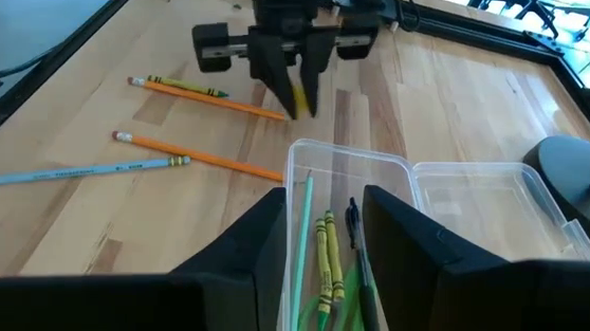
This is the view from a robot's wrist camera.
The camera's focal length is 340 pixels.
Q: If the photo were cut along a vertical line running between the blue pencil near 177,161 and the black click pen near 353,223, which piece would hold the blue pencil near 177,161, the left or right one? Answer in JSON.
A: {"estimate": "left"}
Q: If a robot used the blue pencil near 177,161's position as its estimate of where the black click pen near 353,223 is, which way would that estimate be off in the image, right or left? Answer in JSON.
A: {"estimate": "left"}
